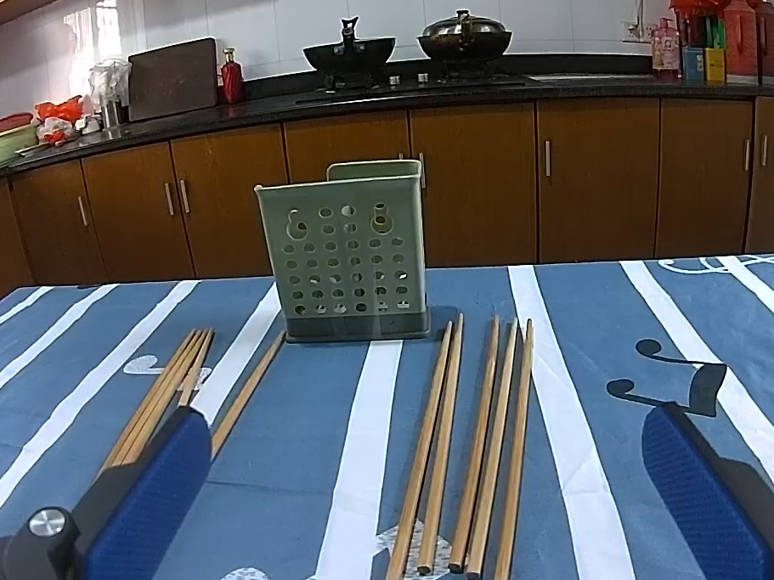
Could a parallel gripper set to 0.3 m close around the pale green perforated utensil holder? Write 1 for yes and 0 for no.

1

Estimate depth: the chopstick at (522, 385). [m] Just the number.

0.363

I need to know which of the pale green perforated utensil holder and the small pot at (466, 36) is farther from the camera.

small pot

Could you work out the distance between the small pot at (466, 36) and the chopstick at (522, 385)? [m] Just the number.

1.452

